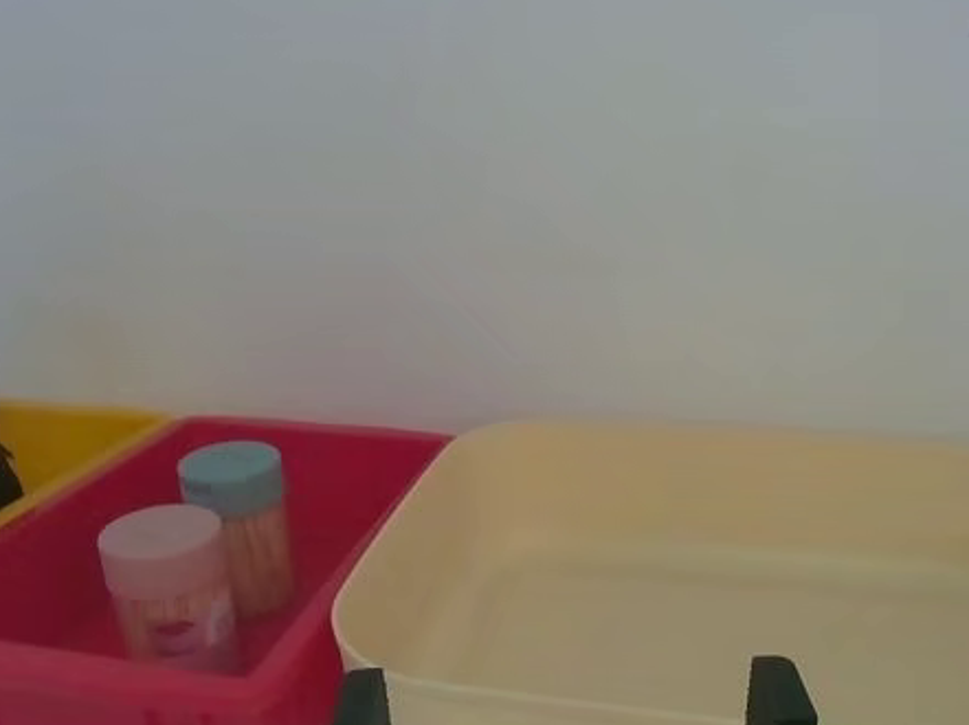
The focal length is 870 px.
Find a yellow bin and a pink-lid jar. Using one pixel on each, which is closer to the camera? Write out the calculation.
Yellow bin: at (60, 444), depth ≈ 54.4 cm
Pink-lid jar: at (163, 550), depth ≈ 35.3 cm
Comparison: 35.3 < 54.4
Answer: pink-lid jar
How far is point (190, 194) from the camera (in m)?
0.536
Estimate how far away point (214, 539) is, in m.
0.364
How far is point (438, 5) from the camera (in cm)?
46.0
